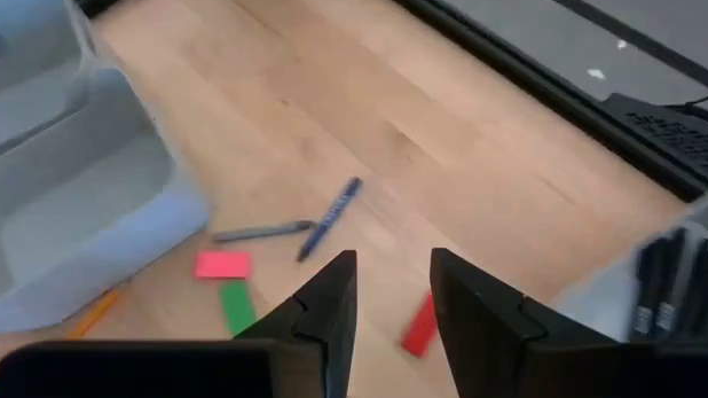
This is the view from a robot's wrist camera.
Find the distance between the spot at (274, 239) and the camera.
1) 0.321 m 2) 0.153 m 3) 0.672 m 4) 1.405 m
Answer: 1) 0.321 m
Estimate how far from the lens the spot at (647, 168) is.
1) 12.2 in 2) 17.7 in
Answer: 1) 12.2 in
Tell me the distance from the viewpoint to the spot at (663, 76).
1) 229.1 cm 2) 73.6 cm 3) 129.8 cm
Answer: 3) 129.8 cm
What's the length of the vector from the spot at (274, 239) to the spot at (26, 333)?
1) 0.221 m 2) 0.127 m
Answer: 1) 0.221 m
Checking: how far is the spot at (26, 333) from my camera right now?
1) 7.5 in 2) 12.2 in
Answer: 2) 12.2 in
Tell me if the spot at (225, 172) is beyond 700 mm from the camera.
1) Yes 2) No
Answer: 2) No
